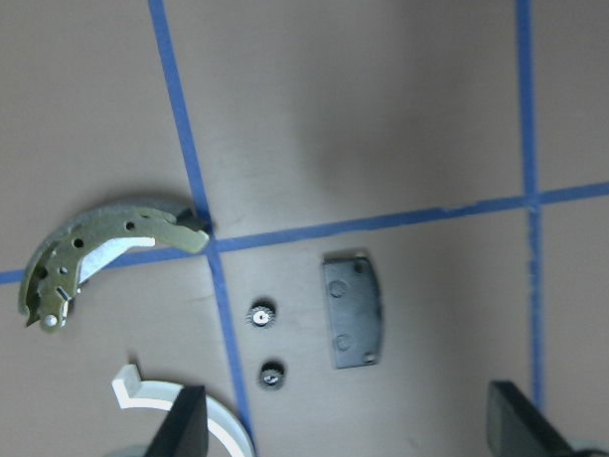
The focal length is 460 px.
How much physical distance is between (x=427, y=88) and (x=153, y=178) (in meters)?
0.22

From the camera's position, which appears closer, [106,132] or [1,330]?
[106,132]

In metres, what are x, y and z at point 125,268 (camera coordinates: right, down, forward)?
(-0.144, 0.032, 0.373)

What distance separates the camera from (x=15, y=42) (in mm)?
332

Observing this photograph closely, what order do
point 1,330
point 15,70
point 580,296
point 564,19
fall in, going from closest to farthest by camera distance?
1. point 564,19
2. point 15,70
3. point 580,296
4. point 1,330

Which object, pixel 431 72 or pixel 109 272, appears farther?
pixel 109 272

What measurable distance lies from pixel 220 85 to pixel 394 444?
0.33 metres

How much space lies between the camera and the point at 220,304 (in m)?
0.38

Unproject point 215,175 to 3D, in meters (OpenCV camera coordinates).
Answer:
(-0.068, -0.041, 0.352)

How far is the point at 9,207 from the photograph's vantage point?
36.3cm

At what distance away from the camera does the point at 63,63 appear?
33.5cm

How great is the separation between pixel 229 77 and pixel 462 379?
30.6cm

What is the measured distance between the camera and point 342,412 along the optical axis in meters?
0.40

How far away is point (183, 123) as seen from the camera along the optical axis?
1.125ft

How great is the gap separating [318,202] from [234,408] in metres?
0.20

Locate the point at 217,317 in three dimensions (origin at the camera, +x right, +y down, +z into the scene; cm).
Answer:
(-7.2, 7.3, 38.1)

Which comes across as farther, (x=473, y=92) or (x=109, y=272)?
(x=109, y=272)

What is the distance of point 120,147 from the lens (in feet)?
1.15

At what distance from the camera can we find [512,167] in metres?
0.34

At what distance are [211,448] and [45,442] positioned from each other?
15.0cm

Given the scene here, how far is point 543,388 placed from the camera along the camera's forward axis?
1.267 ft

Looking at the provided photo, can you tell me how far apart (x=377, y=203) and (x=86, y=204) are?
225mm

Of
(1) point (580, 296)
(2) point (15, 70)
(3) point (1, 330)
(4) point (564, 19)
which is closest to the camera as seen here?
(4) point (564, 19)
